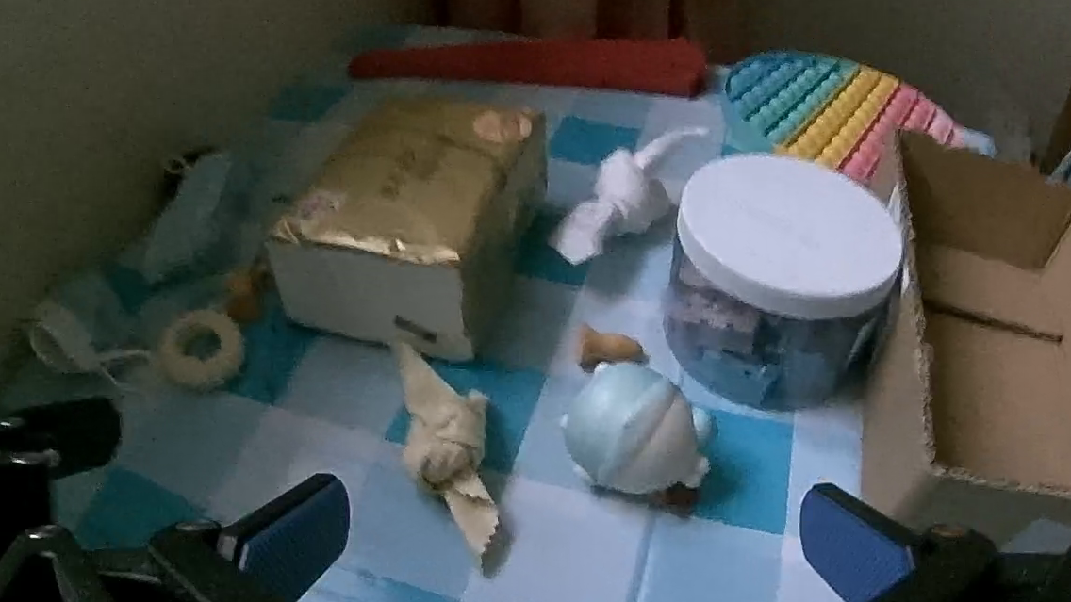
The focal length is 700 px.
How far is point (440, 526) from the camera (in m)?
0.25
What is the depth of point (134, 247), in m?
0.36
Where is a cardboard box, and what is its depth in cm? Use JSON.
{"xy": [1017, 401], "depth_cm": 30.0}
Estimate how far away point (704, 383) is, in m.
0.30
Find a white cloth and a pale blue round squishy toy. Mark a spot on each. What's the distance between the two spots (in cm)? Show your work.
White cloth: pixel (630, 202), depth ≈ 35.3 cm
Pale blue round squishy toy: pixel (635, 435), depth ≈ 23.6 cm
Offset in the image plane ≈ 10.0 cm
Depth offset = 35.3 − 23.6 = 11.7 cm
Distance = √(offset in the image plane² + depth offset²) = √(10.0² + 11.7²) = 15.4 cm
